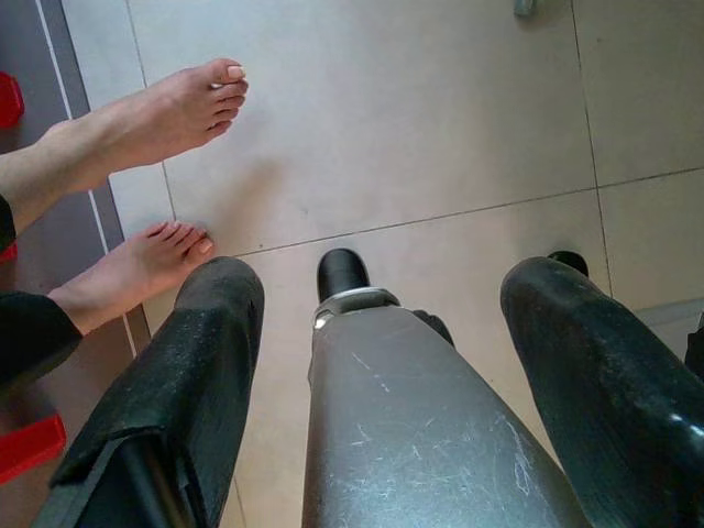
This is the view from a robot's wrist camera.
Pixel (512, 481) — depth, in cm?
10.3 centimetres, roughly.
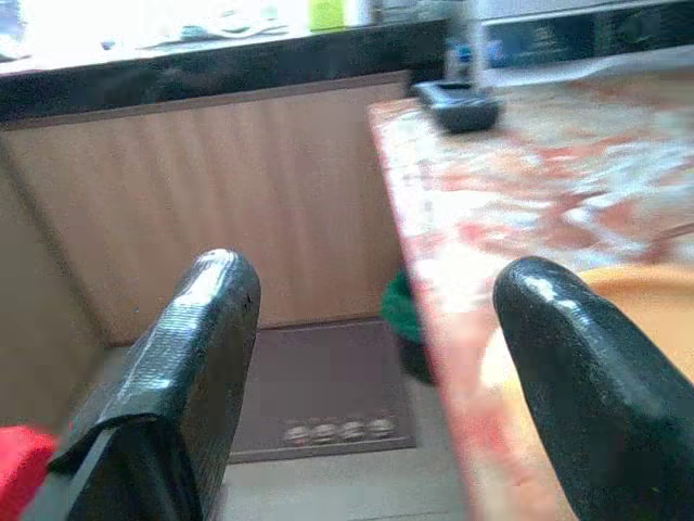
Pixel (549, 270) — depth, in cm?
9.1 centimetres, roughly.
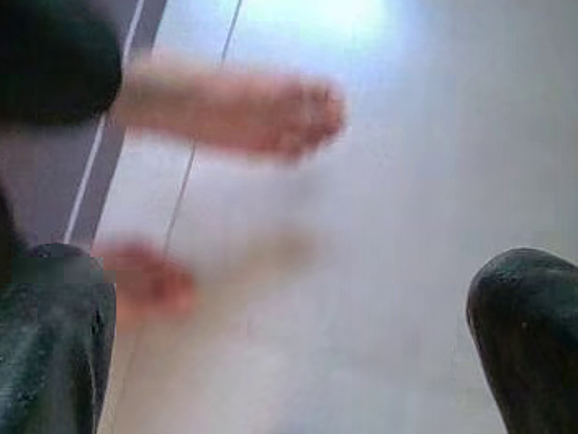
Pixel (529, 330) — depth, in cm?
8.4 centimetres, roughly.
